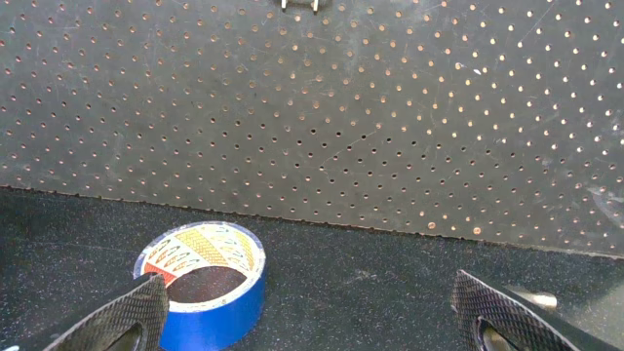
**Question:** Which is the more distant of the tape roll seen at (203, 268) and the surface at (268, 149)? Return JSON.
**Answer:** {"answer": "surface at (268, 149)"}

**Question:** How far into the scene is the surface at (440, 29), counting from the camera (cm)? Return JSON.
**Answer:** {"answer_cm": 29}

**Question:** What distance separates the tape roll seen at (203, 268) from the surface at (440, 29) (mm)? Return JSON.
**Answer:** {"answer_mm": 306}

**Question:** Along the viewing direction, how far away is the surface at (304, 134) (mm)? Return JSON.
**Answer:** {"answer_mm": 327}

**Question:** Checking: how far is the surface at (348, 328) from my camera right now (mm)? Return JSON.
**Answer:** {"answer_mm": 252}

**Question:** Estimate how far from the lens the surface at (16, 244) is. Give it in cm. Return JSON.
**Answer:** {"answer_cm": 30}

